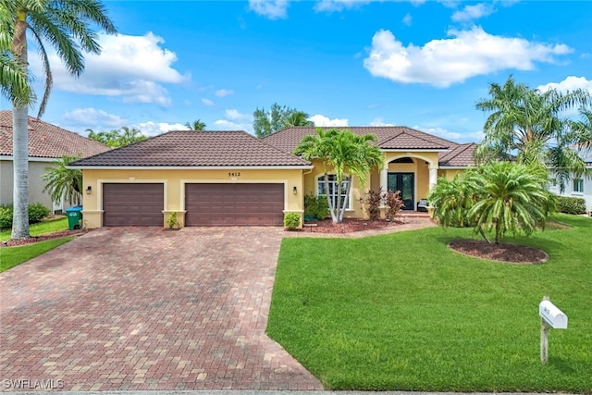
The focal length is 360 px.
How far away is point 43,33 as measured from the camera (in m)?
15.1

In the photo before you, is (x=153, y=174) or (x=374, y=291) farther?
(x=153, y=174)

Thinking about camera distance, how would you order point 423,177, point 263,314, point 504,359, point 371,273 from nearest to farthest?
1. point 504,359
2. point 263,314
3. point 371,273
4. point 423,177

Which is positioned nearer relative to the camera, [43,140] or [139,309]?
[139,309]

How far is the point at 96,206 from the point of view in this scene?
672 inches

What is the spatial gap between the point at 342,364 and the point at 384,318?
83.5 inches

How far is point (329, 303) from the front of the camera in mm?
8375

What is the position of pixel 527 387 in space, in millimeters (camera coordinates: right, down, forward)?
(3250, 2659, 5113)

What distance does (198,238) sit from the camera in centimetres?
1495

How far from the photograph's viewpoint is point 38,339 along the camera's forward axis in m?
6.73

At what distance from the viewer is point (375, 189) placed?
2108 centimetres

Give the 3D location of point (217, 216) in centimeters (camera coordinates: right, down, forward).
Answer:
(-372, 93, 1738)

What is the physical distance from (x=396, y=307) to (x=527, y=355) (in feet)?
9.00

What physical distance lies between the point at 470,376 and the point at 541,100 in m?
16.4

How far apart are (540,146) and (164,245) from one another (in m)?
16.8

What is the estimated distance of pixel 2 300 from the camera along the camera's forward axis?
28.5ft

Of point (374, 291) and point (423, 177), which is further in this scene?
point (423, 177)

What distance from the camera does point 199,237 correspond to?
49.6 feet

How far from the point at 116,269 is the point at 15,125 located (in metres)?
8.27

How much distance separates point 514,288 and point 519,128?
10945 mm

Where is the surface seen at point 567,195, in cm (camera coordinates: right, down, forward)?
(1802, -12, 2420)

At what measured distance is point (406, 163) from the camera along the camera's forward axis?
22.6 meters

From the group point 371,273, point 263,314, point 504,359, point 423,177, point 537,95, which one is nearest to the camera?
point 504,359
